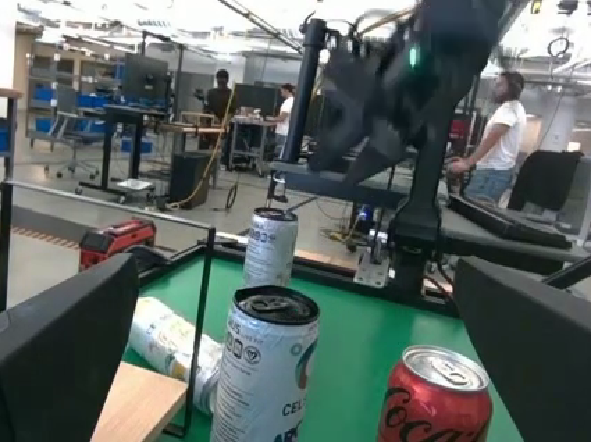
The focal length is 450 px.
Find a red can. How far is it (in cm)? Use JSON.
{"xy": [437, 402], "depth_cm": 27.5}
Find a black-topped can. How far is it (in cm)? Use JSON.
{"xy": [273, 316], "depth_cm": 26.2}
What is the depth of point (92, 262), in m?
2.35
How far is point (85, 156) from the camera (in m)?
5.39
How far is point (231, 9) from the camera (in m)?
5.19
